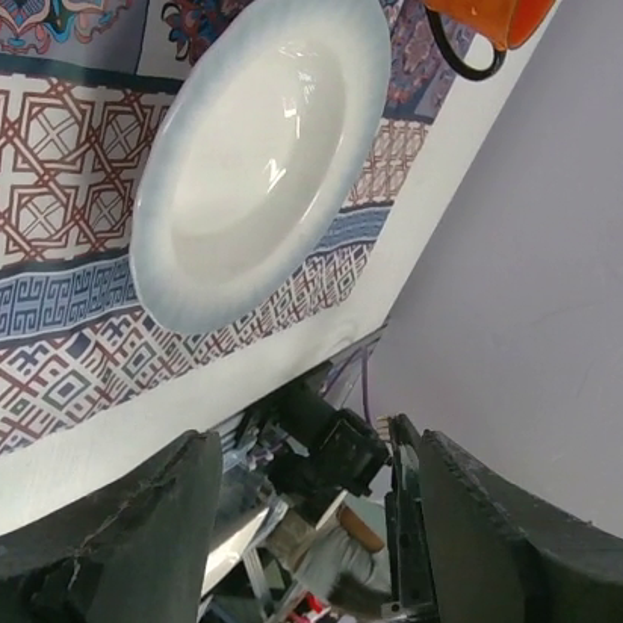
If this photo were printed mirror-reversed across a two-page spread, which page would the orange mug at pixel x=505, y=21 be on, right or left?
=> left
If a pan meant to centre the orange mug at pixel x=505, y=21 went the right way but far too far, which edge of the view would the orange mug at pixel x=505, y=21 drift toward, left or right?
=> left
